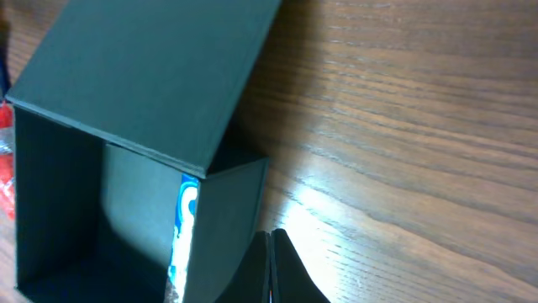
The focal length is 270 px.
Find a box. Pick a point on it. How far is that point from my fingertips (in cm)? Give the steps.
Where the fingertips would meet: pixel (265, 250), depth ~ 9.5 cm
Box: pixel (123, 93), depth ~ 18.0 cm
Ahead = object depth - fingertip depth = 18.0 - 9.5 = 8.5 cm
Right of the fingertips ~ -9.4 cm
Down from the fingertips ~ -7.2 cm
Distance = sqrt(ahead**2 + right**2 + down**2) = sqrt(8.5**2 + (-9.4)**2 + (-7.2)**2) = 14.6 cm
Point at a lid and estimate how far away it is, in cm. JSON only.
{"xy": [135, 75], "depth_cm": 18.2}
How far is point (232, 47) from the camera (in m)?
0.17
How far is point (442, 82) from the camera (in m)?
0.16
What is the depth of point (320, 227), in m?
0.20
